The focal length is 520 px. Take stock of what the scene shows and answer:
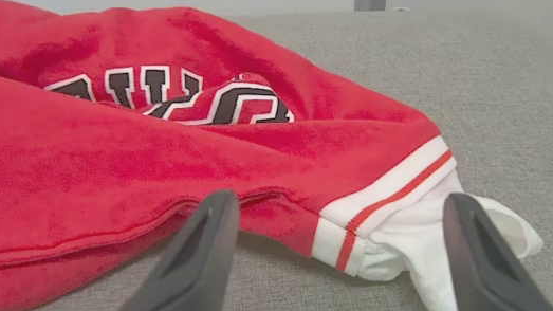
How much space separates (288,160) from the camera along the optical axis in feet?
0.721

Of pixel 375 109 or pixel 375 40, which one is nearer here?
pixel 375 109

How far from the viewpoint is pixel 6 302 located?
21.0cm

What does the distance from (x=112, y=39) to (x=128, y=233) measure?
0.106 m

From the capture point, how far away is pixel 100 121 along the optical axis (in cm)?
22.7

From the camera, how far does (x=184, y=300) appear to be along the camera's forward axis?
82 millimetres

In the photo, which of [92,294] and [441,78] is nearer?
[92,294]

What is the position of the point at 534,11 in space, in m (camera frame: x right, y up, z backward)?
(0.365, 0.203, -0.692)

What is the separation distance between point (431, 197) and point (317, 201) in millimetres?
49

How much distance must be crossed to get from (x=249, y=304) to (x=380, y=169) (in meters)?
0.076

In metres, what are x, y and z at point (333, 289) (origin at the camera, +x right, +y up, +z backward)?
(0.024, -0.055, -0.220)

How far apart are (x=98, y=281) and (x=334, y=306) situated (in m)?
0.097

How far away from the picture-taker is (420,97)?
1.051 ft

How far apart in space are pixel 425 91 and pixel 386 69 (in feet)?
0.113

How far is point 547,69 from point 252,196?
0.262 metres

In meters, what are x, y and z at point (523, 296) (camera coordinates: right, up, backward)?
(0.038, -0.022, -0.078)

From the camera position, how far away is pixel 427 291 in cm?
20.2

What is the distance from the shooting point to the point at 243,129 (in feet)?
0.782

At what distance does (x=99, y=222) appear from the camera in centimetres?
21.4

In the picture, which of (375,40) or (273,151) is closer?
(273,151)

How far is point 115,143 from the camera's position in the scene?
8.78 inches
